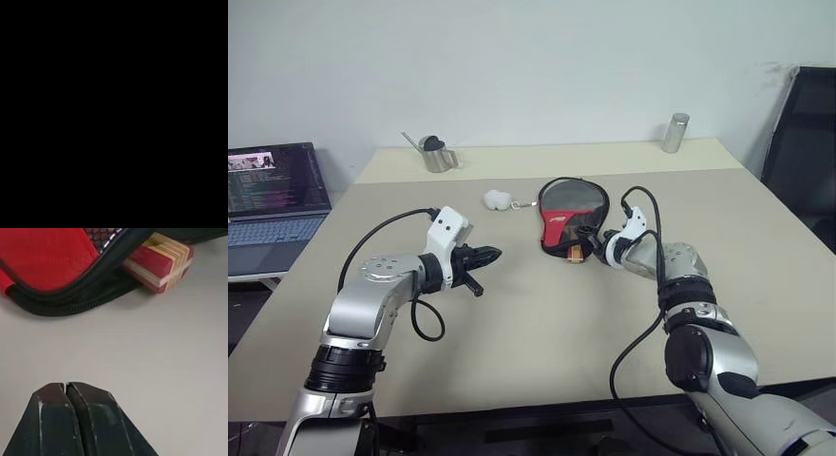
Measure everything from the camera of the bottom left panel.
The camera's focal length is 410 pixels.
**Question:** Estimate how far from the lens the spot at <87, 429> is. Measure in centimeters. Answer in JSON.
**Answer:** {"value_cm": 7.2}

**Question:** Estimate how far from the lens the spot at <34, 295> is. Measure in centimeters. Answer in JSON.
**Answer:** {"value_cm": 21.4}

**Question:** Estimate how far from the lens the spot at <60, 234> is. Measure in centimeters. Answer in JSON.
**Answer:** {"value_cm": 22.0}

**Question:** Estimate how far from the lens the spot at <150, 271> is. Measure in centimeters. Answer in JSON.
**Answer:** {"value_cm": 23.0}

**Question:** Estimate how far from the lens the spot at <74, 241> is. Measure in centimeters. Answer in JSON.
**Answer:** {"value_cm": 21.7}

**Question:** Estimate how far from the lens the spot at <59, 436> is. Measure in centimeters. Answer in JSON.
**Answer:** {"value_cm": 6.9}

